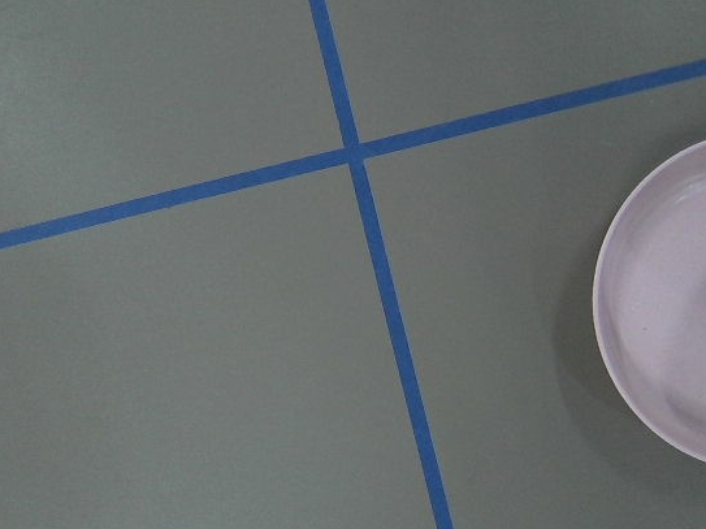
Operator: Would you say pixel x=43, y=289 sits under 200 mm away from the camera?
Robot: no
Operator: Let me know the depth of pixel x=241, y=90. Reply in plain English.
Robot: Its depth is about 388 mm.
Operator: What's the distance to pixel x=509, y=131 from the camera position? Reply in plain English.
Robot: 379 mm, roughly.
